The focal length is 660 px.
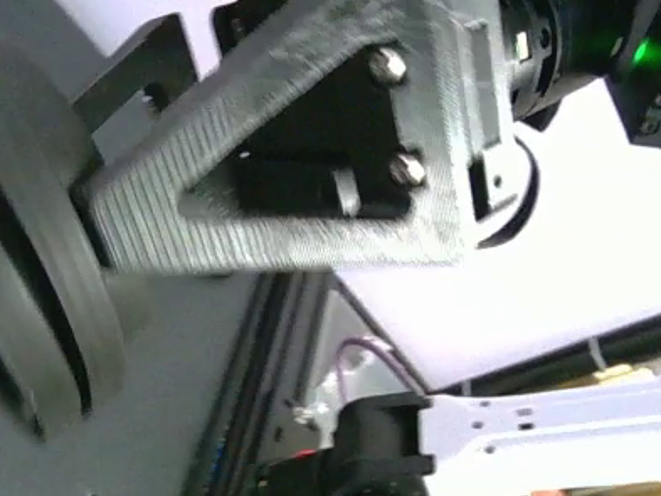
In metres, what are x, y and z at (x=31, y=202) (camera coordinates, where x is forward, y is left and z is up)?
(0.104, 0.047, 0.007)

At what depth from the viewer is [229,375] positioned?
1.749 ft

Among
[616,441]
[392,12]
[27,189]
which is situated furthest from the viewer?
[616,441]

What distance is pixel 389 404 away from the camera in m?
0.446

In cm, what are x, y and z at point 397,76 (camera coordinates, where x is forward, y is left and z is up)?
(13.7, -1.3, 3.4)

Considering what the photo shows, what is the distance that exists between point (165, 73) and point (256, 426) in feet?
1.222

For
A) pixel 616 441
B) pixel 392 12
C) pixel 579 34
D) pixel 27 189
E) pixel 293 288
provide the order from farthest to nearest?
pixel 293 288 → pixel 616 441 → pixel 579 34 → pixel 392 12 → pixel 27 189

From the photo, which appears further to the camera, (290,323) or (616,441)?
(290,323)

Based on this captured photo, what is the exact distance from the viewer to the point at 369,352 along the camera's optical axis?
0.748m

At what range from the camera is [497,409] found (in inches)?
16.64

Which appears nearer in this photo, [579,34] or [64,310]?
[64,310]

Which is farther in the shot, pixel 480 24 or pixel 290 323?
pixel 290 323

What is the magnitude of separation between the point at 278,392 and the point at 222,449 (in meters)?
0.085

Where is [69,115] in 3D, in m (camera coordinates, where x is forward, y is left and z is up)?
(0.118, 0.046, 0.023)

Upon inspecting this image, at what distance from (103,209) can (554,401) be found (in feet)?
1.197

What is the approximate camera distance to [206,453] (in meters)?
0.473

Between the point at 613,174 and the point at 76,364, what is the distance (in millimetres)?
618

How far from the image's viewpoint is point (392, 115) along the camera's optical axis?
0.139m

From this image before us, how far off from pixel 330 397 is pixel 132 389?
9.70 inches

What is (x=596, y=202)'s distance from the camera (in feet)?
2.168

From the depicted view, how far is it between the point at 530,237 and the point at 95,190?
63.1cm

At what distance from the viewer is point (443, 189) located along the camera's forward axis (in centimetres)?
14.3

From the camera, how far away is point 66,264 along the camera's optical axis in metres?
0.107
